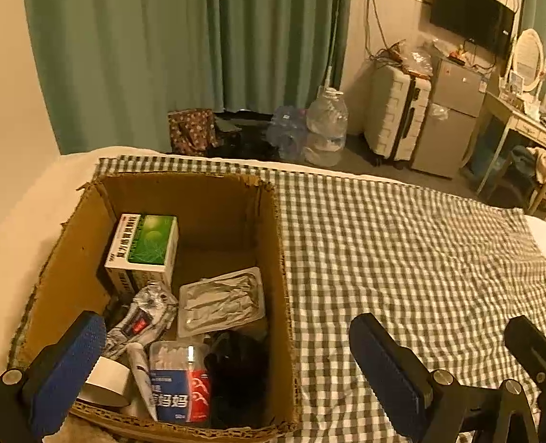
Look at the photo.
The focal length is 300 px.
### Tell me by how much the crumpled foil pouch at (141, 319) is farther from the camera than the cotton-swab tub at (180, 382).
Roughly 5.2 cm

### Tell me by how much pixel (475, 224) is farther from the camera than the small white tube at (141, 374).
Roughly 33.7 cm

### Tell me by how much the green-and-white carton at (141, 247) is farther from the camera than the cardboard box at (276, 266).
Roughly 5.6 cm

### Tell me by how much pixel (226, 11) is farther from the camera than pixel (449, 65).
Roughly 25.9 cm

### Tell me by how much pixel (235, 90) is farther from the camera than pixel (451, 339).
Roughly 162.7 cm

